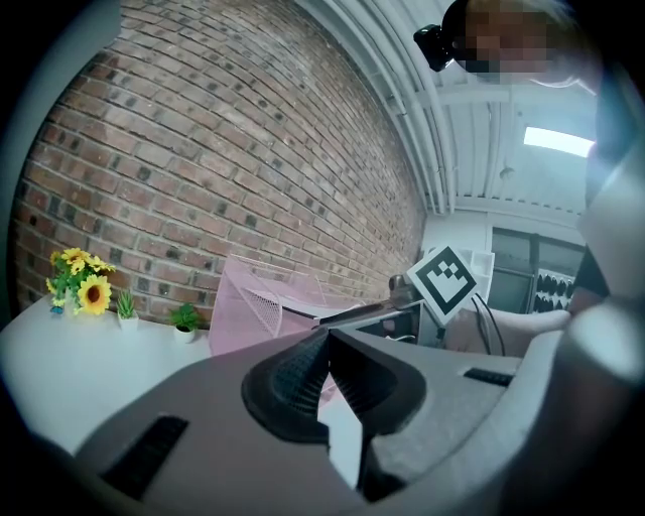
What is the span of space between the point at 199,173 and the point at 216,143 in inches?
4.28

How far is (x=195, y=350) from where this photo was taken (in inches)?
11.70

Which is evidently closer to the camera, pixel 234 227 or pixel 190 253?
pixel 190 253

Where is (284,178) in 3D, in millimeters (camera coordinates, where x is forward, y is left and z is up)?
(526, 148, 292)

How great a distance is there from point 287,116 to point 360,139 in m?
0.51

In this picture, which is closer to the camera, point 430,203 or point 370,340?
point 370,340

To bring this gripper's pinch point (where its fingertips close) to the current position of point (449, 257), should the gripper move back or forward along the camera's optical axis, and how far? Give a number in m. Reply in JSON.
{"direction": "forward", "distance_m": 0.019}

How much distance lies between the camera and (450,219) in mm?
2058

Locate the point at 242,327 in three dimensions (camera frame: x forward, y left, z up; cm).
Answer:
(21.9, 13.4, -11.6)

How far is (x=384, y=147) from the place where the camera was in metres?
0.99

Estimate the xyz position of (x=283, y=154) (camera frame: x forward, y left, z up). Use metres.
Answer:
(0.500, 0.152, 0.383)

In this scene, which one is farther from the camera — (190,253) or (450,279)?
(190,253)

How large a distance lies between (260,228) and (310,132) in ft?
1.55

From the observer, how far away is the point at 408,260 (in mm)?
1850

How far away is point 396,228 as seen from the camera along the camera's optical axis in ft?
4.47

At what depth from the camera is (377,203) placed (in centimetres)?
102.7

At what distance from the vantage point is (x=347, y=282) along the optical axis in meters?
0.93

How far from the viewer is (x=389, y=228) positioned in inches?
48.87

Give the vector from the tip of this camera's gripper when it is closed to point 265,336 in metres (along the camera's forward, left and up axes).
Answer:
(0.062, 0.082, -0.047)

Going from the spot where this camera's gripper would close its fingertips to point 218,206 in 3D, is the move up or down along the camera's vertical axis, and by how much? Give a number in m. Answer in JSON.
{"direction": "up", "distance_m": 0.206}

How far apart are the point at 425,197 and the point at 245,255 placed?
259.8cm

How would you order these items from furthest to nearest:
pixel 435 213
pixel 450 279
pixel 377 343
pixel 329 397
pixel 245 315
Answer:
pixel 435 213, pixel 329 397, pixel 245 315, pixel 450 279, pixel 377 343

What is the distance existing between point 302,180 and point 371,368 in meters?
0.64

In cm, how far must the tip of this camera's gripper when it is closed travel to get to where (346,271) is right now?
80.3

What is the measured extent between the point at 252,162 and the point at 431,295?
22.73 inches

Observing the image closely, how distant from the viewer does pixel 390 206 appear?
1.19 metres

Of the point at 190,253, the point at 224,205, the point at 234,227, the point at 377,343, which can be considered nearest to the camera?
the point at 377,343
